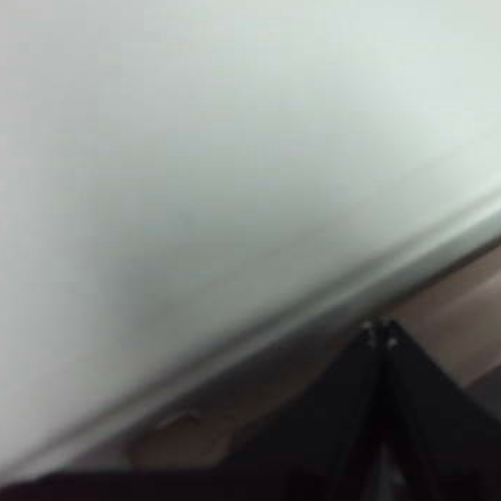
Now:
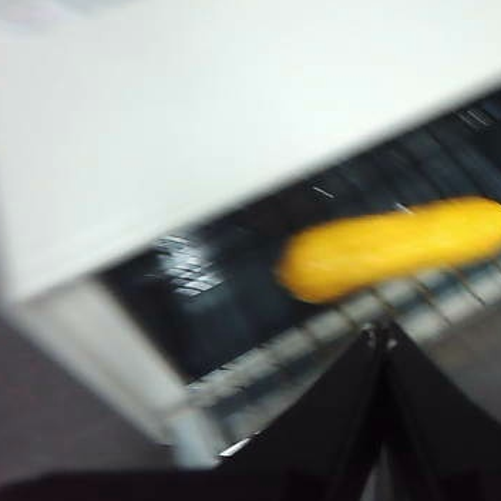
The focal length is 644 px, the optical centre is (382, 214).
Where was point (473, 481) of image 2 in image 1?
on the gripper
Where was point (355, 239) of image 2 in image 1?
hidden
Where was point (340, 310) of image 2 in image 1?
hidden
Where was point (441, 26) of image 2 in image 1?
out of view
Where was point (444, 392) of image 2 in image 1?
on the gripper
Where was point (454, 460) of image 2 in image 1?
on the gripper
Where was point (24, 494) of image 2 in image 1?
on the gripper
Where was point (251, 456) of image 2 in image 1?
on the gripper
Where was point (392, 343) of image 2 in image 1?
on the gripper
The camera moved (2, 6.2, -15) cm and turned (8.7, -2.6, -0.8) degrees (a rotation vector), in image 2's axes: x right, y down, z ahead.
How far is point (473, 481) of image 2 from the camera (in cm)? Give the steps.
Match in image 1: it moves with the camera, so can't triangulate
Depth by eye ≈ 5.8 cm
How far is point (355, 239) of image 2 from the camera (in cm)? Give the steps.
Match in image 1: hidden, so can't triangulate
Depth by eye ≈ 34.6 cm
